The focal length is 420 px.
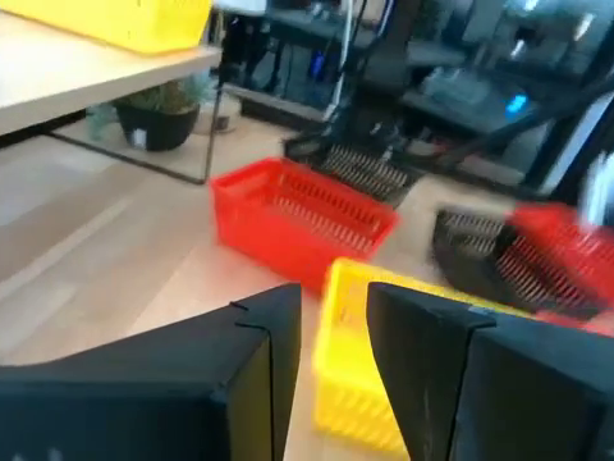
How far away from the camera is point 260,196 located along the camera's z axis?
1.494 feet

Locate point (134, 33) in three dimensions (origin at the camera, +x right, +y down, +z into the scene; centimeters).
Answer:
(-12.4, -14.1, 29.3)

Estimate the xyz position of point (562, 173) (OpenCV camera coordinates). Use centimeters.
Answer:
(47.5, -10.6, 78.2)

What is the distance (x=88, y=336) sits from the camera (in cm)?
25.9

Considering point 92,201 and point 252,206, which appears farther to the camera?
point 92,201

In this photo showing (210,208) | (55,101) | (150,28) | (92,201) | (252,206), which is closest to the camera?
(55,101)

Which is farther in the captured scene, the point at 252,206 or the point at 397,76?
the point at 397,76

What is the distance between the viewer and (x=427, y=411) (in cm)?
7.4

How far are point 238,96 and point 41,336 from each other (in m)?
0.621

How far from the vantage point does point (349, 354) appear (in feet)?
1.016

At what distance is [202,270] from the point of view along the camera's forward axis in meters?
0.351

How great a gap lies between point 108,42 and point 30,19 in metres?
0.068

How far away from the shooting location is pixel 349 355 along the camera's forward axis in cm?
31.0

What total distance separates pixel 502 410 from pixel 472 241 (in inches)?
18.77

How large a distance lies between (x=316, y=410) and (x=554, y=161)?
0.829 m

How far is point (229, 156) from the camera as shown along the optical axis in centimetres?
58.7

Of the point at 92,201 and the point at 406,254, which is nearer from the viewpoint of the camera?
the point at 92,201

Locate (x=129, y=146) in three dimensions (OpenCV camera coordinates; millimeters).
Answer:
(-228, -108, 526)

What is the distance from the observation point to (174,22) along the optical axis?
1.020 feet

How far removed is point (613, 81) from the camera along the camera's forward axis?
65.7 centimetres

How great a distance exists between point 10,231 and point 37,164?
0.136 meters

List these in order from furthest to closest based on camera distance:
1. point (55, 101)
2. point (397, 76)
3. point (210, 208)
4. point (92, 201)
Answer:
point (397, 76), point (210, 208), point (92, 201), point (55, 101)

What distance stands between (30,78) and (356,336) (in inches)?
10.63
